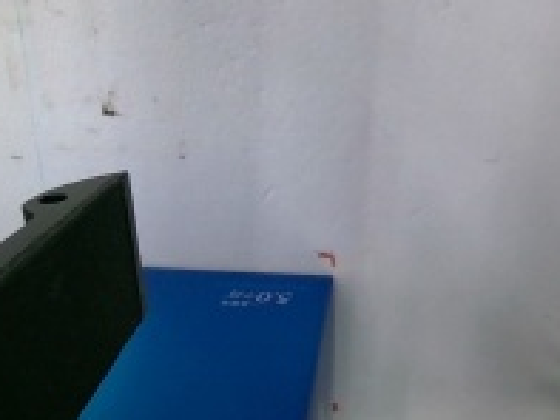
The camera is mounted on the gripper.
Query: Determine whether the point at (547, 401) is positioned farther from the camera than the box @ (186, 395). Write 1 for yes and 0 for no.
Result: 1
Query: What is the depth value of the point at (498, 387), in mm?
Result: 346 mm
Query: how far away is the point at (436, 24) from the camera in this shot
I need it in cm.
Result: 28.6 cm
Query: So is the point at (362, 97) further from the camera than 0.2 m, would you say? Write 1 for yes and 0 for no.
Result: 1
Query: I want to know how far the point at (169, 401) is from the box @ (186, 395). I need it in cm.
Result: 0.7 cm
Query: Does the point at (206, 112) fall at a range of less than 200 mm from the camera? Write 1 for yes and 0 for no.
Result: 0
